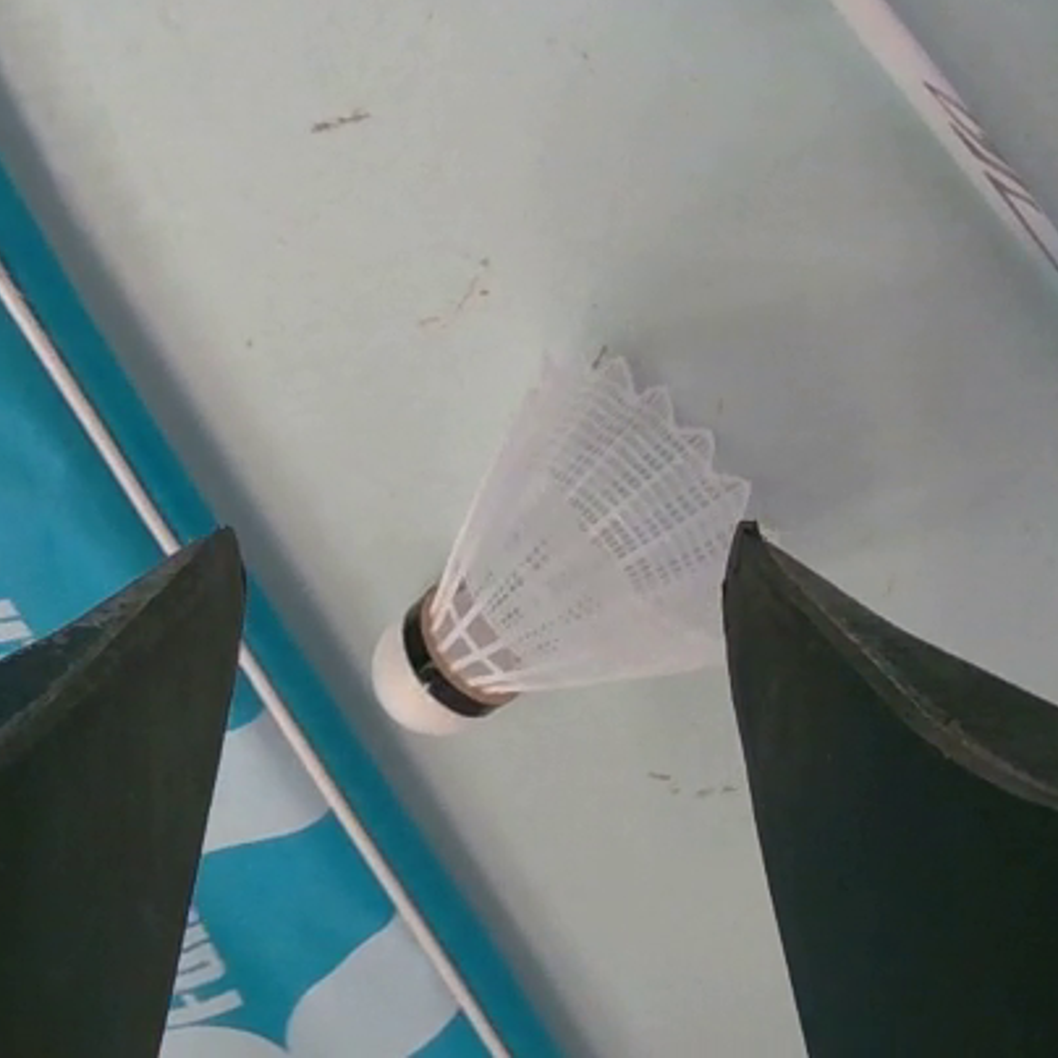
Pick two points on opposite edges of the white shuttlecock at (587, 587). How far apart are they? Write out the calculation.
Actual size ~ 6.1 cm
Endpoints: (470, 516), (710, 662)
Apparent size = sqrt((710 - 470)**2 + (662 - 516)**2) = 281 px
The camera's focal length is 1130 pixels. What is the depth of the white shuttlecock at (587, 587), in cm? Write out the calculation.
Depth = focal length * actual size / apparent size = 1130 * 6.1 / 281 = 24.5 cm
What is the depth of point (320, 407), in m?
0.223
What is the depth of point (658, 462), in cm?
22.5
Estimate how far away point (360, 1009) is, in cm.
25.5
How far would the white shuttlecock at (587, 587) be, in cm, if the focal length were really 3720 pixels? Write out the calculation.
Depth = focal length * actual size / apparent size = 3720 * 6.1 / 281 = 80.8 cm
